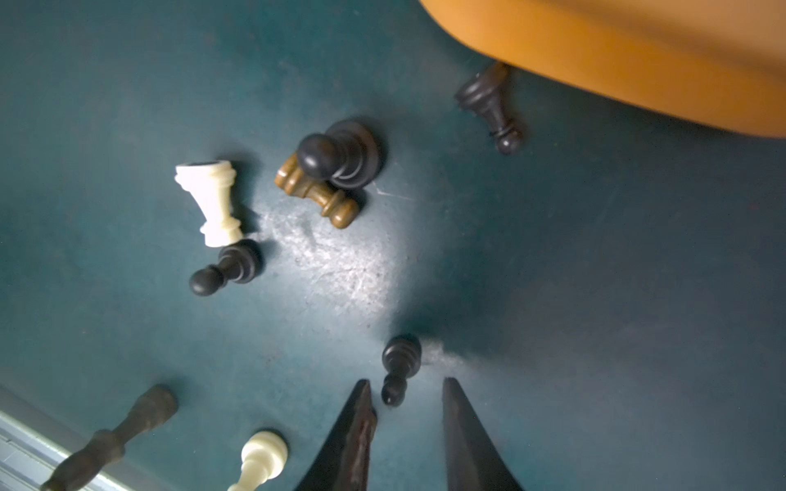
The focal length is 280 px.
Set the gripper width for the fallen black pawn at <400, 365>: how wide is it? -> 1.3 cm
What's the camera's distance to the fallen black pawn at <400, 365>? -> 10.8 cm
